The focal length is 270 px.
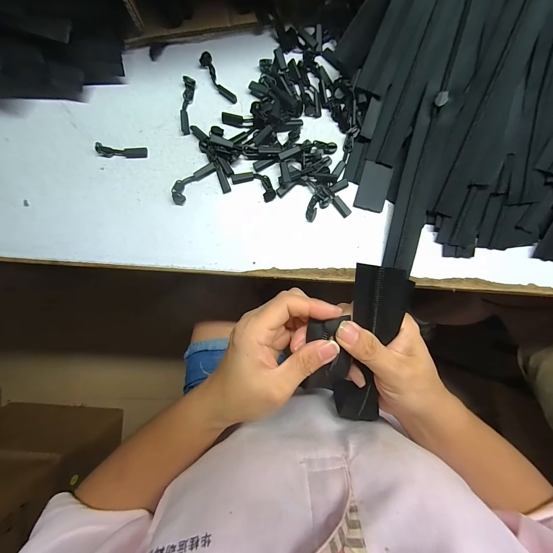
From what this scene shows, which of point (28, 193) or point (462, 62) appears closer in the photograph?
point (462, 62)

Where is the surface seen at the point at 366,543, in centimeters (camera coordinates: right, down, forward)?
(5.5, 16.3, 16.5)

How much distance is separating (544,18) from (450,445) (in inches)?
13.66

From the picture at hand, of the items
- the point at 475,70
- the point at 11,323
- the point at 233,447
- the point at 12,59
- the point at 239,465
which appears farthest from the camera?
the point at 11,323

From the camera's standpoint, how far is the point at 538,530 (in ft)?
0.61

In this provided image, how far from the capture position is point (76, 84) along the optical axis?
28.7 cm

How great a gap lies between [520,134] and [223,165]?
0.919ft

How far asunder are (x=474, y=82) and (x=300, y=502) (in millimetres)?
362

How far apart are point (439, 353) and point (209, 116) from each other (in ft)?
3.36

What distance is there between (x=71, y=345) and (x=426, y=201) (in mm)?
1449

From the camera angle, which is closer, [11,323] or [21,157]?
[21,157]

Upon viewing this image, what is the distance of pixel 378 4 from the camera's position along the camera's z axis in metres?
0.25

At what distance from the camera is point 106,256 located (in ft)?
0.95

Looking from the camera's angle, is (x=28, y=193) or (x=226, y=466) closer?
(x=226, y=466)

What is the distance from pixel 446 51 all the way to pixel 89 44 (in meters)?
0.35

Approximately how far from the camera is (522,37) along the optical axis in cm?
21.9

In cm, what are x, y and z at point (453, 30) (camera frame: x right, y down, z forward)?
(15.6, -21.7, 23.8)

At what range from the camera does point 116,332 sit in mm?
1310

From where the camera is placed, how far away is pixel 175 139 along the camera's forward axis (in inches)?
11.67

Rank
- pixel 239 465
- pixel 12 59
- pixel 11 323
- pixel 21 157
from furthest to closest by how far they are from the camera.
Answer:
pixel 11 323 → pixel 21 157 → pixel 12 59 → pixel 239 465

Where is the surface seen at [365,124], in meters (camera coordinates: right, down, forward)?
(0.092, -0.159, 0.281)

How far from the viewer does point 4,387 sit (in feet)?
3.54

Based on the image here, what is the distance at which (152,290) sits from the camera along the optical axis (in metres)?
1.40
